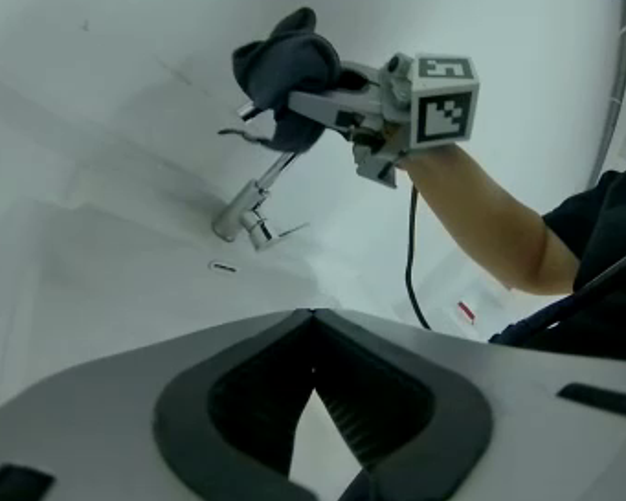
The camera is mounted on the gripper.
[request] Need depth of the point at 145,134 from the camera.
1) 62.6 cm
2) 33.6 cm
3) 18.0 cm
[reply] 2
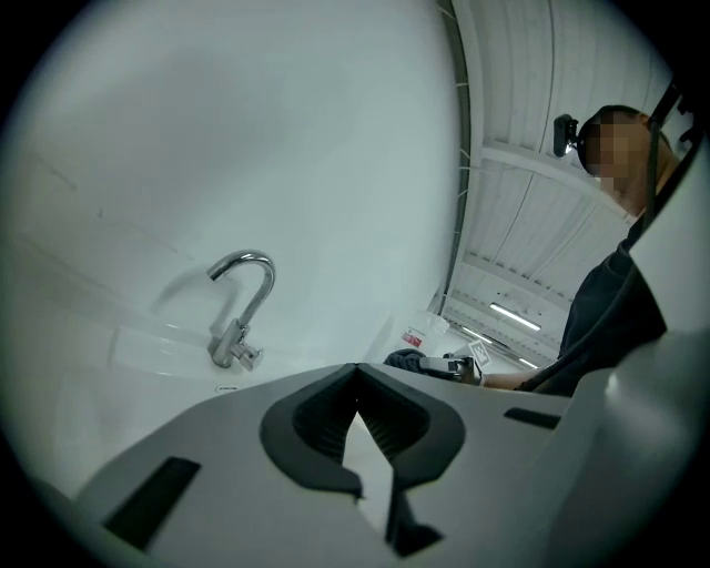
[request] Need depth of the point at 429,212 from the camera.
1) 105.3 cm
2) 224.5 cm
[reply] 1
